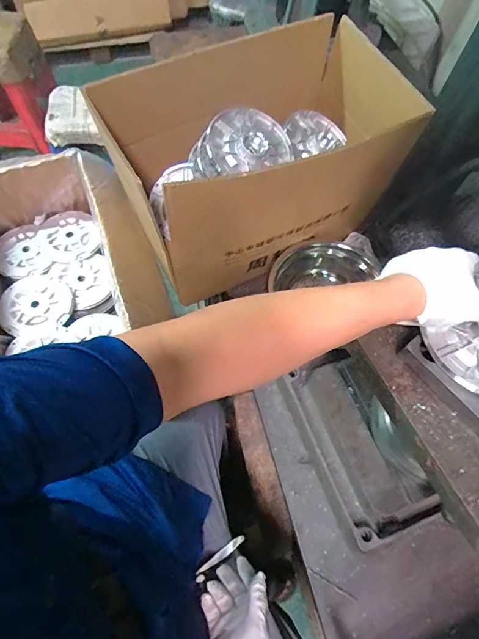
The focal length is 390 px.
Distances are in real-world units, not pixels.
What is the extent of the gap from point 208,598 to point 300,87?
2.851ft

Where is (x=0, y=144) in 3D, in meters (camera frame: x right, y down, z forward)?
(-1.010, -0.741, 1.643)

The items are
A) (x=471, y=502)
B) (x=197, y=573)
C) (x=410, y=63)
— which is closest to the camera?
(x=471, y=502)

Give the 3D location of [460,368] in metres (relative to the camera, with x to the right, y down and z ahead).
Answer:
(0.215, 0.048, 0.377)

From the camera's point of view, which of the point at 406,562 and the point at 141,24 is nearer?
the point at 406,562

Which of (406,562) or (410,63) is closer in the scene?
(406,562)

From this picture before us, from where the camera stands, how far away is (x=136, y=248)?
0.782 metres

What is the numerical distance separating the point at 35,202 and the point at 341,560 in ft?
2.886

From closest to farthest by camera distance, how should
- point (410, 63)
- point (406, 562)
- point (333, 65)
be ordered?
point (406, 562), point (333, 65), point (410, 63)

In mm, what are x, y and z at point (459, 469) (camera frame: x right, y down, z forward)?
(202, 138, 356)

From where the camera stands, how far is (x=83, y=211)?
0.872 meters

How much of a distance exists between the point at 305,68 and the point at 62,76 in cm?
181.2

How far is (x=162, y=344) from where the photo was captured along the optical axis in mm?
306

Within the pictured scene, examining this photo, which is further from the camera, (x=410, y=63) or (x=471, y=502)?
(x=410, y=63)

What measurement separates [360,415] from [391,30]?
50.05 inches

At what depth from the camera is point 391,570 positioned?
0.590 meters

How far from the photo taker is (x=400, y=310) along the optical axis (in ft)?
1.148

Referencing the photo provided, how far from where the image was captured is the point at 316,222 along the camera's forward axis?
72.0 cm

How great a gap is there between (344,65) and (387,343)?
55.8 centimetres

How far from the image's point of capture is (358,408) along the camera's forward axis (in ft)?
2.078

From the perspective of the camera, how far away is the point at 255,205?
0.589 m

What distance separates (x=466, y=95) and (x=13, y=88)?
163.5cm

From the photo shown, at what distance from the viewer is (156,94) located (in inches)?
26.13
